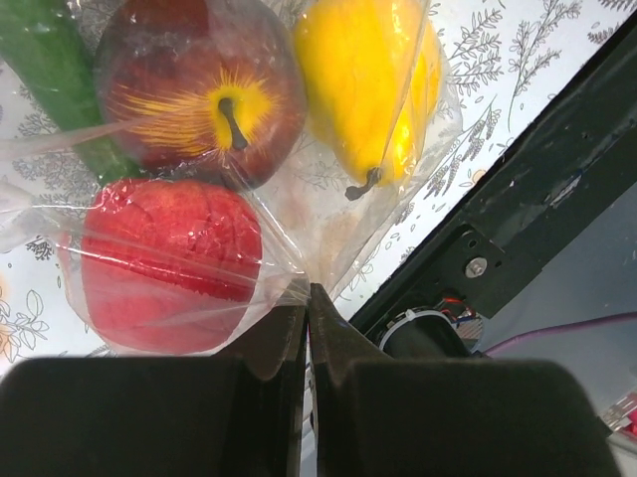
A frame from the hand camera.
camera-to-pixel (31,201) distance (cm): 20.0
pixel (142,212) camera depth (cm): 14.2
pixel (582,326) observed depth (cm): 41.6
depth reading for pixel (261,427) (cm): 4.9
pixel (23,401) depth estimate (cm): 3.0
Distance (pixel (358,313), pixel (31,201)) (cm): 23.0
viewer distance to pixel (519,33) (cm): 22.1
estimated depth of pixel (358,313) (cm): 31.4
